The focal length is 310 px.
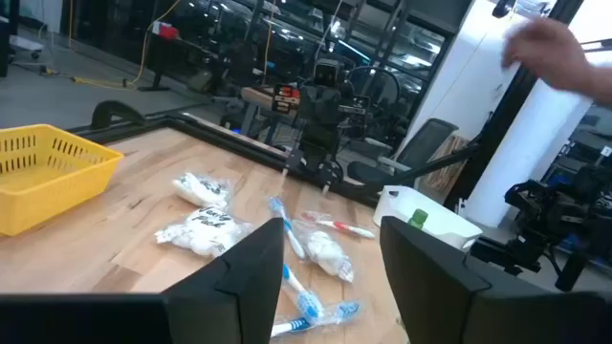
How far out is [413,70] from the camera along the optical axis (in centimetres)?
409.7

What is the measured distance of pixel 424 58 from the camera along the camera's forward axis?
159.44 inches

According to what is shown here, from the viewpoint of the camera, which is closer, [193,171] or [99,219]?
[99,219]

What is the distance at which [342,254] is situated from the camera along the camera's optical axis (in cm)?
43.9

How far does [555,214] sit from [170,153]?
863 mm

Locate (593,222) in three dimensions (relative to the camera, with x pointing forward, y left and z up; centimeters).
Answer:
(65.9, -61.3, -10.1)

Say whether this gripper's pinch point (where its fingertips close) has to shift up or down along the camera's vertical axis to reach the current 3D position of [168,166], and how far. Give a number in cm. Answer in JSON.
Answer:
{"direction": "up", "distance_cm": 3.5}

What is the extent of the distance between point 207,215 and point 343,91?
0.37 meters

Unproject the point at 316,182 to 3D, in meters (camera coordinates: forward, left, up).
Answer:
(0.768, -0.022, -0.017)

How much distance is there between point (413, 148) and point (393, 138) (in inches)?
10.90

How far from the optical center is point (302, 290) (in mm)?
360

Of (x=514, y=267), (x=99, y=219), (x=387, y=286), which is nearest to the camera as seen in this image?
(x=99, y=219)

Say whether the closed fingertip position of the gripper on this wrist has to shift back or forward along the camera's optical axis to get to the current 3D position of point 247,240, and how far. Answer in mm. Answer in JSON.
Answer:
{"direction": "back", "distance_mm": 25}

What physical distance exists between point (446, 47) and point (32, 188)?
4550 millimetres

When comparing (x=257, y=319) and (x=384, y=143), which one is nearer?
(x=257, y=319)

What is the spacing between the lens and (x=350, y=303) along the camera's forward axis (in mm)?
382

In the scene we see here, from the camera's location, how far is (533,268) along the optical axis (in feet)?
2.58

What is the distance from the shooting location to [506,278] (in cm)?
6.3

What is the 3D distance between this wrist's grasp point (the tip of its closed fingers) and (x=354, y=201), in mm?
682

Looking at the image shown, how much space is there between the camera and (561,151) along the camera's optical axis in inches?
155.51

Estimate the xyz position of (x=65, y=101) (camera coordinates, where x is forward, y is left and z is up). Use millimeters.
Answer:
(2802, 2220, 673)

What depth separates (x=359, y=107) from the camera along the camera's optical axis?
0.59 m

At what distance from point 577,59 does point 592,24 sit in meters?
3.70

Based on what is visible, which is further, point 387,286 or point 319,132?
point 319,132

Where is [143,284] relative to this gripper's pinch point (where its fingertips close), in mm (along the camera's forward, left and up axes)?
(196, 173, -89)

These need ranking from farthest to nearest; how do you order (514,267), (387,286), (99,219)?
(514,267) > (387,286) > (99,219)

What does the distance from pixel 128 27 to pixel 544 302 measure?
5.05 meters
